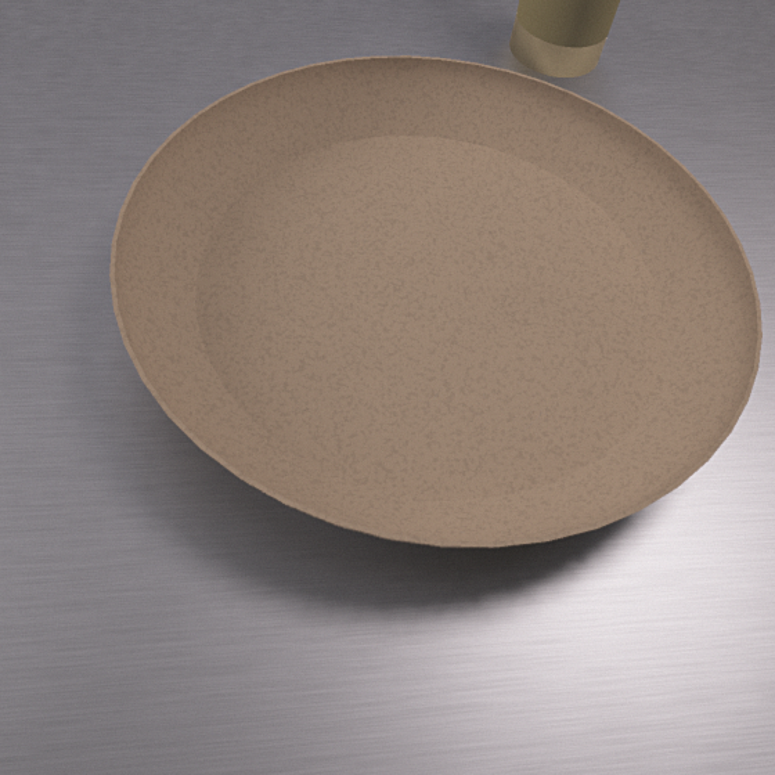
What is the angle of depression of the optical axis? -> 56 degrees.
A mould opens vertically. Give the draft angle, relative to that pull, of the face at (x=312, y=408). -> 90 degrees.
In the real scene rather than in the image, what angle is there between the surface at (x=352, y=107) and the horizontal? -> 38 degrees.
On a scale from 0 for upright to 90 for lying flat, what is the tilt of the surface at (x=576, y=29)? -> 0 degrees.
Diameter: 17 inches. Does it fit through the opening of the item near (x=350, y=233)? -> No.
